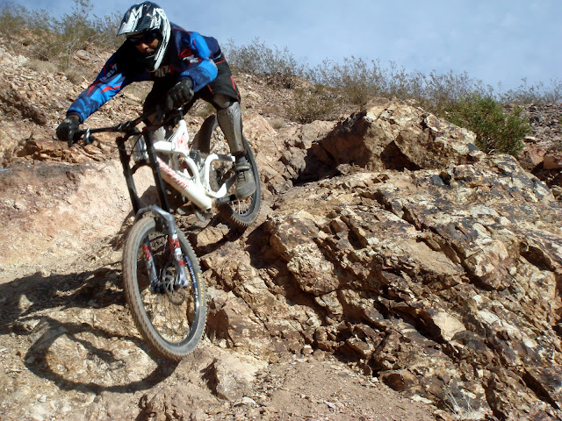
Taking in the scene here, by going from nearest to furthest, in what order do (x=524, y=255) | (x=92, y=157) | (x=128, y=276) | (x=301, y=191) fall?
(x=128, y=276), (x=524, y=255), (x=301, y=191), (x=92, y=157)

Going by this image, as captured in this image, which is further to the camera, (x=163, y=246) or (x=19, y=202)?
(x=19, y=202)

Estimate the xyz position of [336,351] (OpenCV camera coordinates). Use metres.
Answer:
(0.41, 1.04, 3.43)

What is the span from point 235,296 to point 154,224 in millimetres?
1032

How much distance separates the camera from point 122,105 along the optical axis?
28.3 feet

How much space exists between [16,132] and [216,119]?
3969 mm

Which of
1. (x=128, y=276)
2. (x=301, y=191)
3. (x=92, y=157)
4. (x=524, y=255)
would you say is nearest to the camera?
(x=128, y=276)

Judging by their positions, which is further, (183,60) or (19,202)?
(19,202)

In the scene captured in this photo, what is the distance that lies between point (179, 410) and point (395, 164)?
11.6 feet

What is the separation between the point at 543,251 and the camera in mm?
3686

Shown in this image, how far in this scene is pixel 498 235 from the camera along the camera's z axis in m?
3.78

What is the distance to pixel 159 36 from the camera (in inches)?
128

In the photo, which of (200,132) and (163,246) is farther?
(200,132)

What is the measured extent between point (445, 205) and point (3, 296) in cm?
390

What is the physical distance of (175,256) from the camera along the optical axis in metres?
3.02

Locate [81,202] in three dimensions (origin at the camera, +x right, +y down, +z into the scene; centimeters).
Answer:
(-239, -10, 557)

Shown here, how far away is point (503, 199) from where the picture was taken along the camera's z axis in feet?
14.6

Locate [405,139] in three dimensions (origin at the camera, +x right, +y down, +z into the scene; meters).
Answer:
(1.37, -0.78, 5.15)

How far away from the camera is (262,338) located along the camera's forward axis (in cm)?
349

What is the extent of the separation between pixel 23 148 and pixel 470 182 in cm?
553

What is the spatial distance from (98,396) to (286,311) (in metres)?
1.44

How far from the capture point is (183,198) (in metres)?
3.46

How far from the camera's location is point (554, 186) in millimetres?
5848
